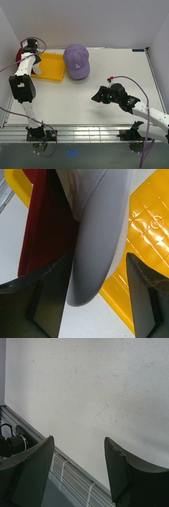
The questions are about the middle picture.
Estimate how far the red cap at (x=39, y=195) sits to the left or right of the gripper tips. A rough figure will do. 35 mm to the left
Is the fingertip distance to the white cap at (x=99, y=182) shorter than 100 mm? Yes
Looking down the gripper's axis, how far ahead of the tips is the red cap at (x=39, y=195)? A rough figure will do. 6 mm
